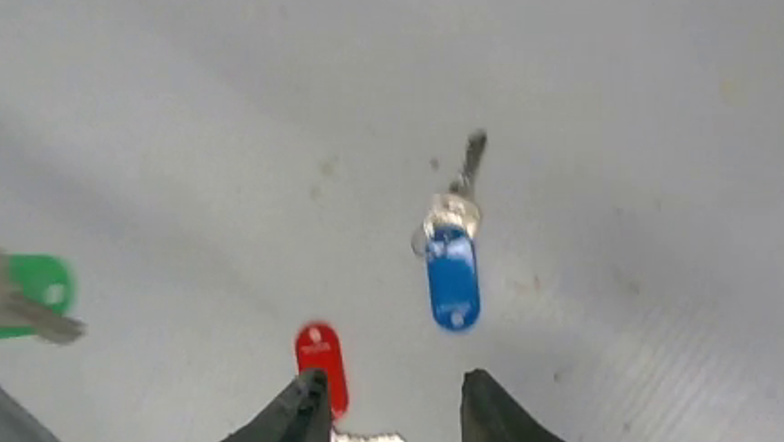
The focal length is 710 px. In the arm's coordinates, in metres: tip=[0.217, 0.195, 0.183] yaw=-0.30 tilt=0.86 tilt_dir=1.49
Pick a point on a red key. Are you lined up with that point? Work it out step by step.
Red key: at (317, 341)
Where the gripper would land if lowered vertically: (494, 322)
Error right in the image ≈ -0.085 m
Error up in the image ≈ -0.010 m
Image right, in the arm's axes = (cos(yaw), sin(yaw)) = (cos(-0.30), sin(-0.30)) = (0.955, -0.296)
Image up, in the arm's axes = (-sin(yaw), cos(yaw)) = (0.296, 0.955)
Move = error right × image right + error up × image up = -0.085 × (0.955, -0.296) + (-0.010) × (0.296, 0.955) = (-0.084, 0.016) m
Target = tip + move = (0.217, 0.195) + (-0.084, 0.016) = (0.133, 0.211) m
Distance to move = √((-0.084)² + 0.016²) = 0.086 m
Lined up (within 0.02 m)? 0.086 ≥ 0.02, so no
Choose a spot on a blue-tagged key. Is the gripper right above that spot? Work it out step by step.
Blue-tagged key: at (449, 227)
Where the gripper would land if lowered vertically: (494, 322)
Error right in the image ≈ -0.021 m
Error up in the image ≈ 0.044 m
Image right, in the arm's axes = (cos(yaw), sin(yaw)) = (cos(-0.30), sin(-0.30)) = (0.955, -0.296)
Image up, in the arm's axes = (-sin(yaw), cos(yaw)) = (0.296, 0.955)
Move = error right × image right + error up × image up = -0.021 × (0.955, -0.296) + 0.044 × (0.296, 0.955) = (-0.007, 0.048) m
Target = tip + move = (0.217, 0.195) + (-0.007, 0.048) = (0.210, 0.243) m
Distance to move = √((-0.007)² + 0.048²) = 0.049 m
Lined up (within 0.02 m)? 0.049 ≥ 0.02, so no
